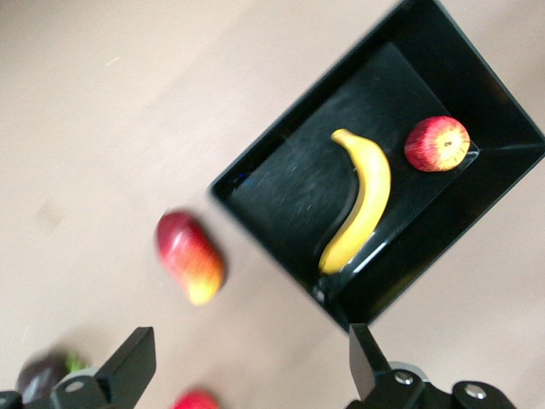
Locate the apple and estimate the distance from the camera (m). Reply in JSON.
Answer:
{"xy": [437, 143], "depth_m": 0.397}

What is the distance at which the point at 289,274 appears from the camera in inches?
14.87

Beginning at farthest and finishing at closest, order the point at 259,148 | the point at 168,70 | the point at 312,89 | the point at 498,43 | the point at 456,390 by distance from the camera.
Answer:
the point at 498,43
the point at 168,70
the point at 259,148
the point at 312,89
the point at 456,390

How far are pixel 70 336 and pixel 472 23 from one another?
696 mm

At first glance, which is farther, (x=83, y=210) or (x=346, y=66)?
(x=83, y=210)

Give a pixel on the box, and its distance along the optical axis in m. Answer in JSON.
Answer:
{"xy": [281, 170], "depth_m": 0.448}

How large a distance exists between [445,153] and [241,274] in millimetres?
305

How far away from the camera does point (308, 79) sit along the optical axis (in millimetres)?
441

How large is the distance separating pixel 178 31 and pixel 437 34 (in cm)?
31.4

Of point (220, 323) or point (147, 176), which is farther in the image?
point (220, 323)

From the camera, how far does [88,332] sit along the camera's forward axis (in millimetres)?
444

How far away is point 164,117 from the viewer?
0.43 metres

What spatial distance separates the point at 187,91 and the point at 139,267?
0.791 feet

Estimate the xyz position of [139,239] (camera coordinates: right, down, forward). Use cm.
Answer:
(-18.1, 4.1, 43.9)

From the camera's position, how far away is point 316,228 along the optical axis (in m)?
0.46

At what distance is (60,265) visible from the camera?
1.415ft

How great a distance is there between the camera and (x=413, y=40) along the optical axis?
413 millimetres

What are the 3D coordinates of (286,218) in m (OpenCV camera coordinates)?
(0.016, 0.014, 0.455)

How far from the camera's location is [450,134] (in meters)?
0.39

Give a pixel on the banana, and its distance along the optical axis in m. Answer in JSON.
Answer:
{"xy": [361, 209], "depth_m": 0.409}
